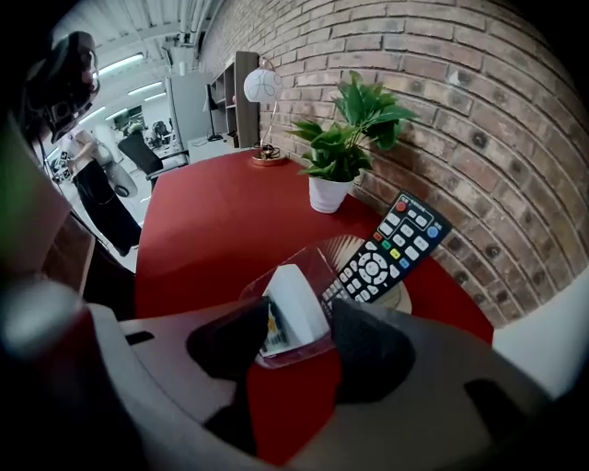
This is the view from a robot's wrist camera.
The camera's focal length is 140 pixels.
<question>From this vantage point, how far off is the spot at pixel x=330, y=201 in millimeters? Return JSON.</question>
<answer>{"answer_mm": 319}</answer>
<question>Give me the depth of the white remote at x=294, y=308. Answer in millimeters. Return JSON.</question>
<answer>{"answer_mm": 85}</answer>
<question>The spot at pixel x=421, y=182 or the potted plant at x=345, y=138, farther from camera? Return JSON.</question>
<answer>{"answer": "spot at pixel x=421, y=182"}</answer>
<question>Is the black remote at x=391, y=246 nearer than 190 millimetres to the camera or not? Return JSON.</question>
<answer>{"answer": true}</answer>
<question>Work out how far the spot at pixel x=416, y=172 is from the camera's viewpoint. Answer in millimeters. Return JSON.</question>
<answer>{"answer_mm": 274}</answer>
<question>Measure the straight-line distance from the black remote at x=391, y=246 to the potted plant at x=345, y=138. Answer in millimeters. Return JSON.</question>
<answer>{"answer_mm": 232}</answer>
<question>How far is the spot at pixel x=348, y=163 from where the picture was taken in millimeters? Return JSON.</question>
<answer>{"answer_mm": 268}</answer>
